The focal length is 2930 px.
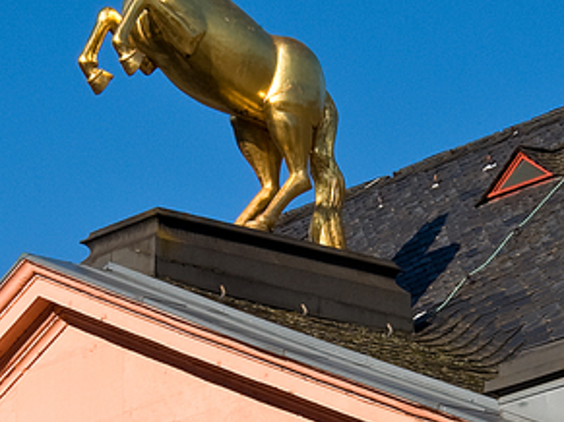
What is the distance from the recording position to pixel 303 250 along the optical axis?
3029 centimetres

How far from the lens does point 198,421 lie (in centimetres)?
2749

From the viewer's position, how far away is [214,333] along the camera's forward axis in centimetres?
2701

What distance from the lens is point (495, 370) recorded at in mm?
27863

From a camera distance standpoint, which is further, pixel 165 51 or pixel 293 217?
pixel 293 217

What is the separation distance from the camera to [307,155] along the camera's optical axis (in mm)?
31360

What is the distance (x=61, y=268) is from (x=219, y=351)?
270 cm

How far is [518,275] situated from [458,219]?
127 inches

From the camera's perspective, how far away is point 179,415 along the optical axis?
90.9 ft

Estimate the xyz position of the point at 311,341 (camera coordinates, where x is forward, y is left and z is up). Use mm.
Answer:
(27167, -270, -1215)

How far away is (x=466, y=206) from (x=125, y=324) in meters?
6.89

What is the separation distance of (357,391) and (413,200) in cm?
1002

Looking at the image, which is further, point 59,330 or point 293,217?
point 293,217

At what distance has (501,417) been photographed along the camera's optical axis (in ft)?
81.3

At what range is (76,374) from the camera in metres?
29.0

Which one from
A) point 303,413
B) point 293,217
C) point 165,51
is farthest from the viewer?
point 293,217

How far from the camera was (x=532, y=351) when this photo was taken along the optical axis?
2487 centimetres

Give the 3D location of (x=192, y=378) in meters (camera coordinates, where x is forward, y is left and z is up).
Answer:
(27.71, 0.85, -1.59)

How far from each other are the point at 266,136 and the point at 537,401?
782 centimetres

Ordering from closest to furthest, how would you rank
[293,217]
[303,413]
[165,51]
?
[303,413]
[165,51]
[293,217]

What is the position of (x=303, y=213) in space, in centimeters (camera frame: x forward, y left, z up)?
(3810, -28, -4)

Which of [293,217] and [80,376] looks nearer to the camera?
[80,376]

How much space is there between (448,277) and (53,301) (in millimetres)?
4803
